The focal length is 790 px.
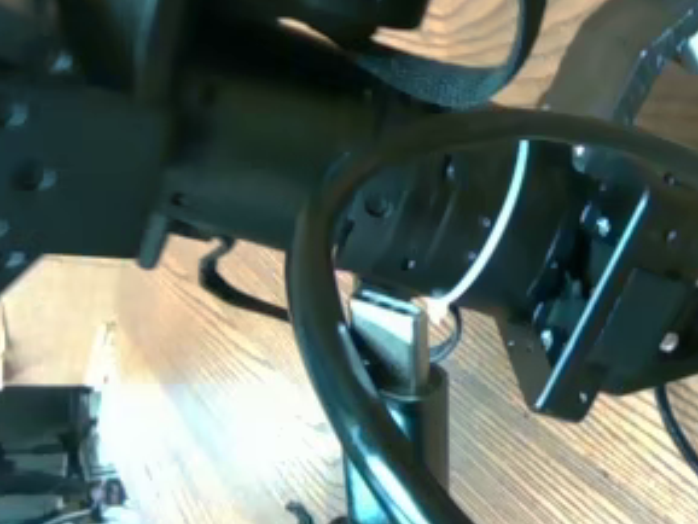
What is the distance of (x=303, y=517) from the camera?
52.3 cm

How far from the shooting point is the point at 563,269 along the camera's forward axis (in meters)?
0.197

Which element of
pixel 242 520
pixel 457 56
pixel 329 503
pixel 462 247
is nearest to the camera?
pixel 462 247

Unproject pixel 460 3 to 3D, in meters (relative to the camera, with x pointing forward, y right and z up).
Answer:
(0.422, 0.061, 0.140)

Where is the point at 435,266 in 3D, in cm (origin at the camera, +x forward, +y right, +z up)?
(19.8, 2.2, -0.1)

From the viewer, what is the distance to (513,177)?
0.191 meters

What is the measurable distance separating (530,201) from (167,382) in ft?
2.061

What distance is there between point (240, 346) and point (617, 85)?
48.4cm

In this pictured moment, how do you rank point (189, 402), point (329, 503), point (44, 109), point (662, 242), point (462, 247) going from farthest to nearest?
point (189, 402) → point (329, 503) → point (462, 247) → point (662, 242) → point (44, 109)

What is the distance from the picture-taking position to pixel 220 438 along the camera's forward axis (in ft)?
2.130

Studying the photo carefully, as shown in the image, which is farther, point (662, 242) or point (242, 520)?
point (242, 520)

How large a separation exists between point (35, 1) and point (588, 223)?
130 millimetres

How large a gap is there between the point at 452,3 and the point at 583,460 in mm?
252

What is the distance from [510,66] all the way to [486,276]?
0.052m

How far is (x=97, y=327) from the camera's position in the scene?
93.4 centimetres

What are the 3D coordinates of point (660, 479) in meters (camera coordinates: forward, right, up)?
(0.291, 0.121, -0.084)

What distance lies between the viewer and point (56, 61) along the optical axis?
148 millimetres

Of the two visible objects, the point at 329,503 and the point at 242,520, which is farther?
the point at 242,520

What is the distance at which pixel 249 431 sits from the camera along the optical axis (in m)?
0.602

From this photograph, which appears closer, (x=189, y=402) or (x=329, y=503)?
(x=329, y=503)

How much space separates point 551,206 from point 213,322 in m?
0.518

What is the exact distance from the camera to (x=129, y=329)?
884 mm

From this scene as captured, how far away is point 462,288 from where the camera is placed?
20.1 cm
